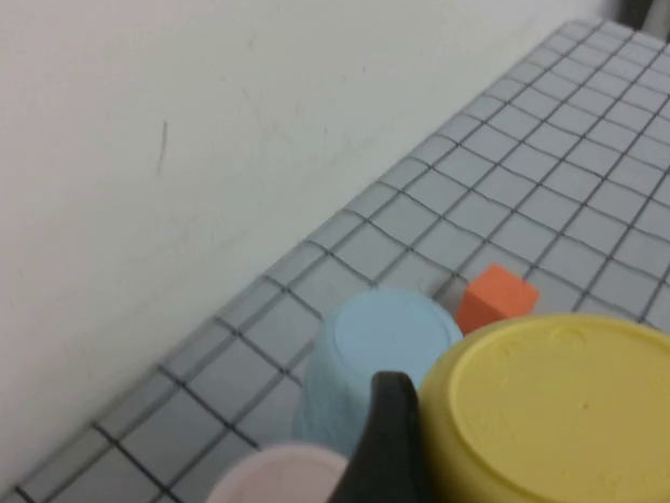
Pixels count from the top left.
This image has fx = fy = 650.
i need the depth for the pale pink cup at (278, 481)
216 millimetres
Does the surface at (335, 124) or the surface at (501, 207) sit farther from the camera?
the surface at (501, 207)
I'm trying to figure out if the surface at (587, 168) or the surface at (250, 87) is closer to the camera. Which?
the surface at (250, 87)
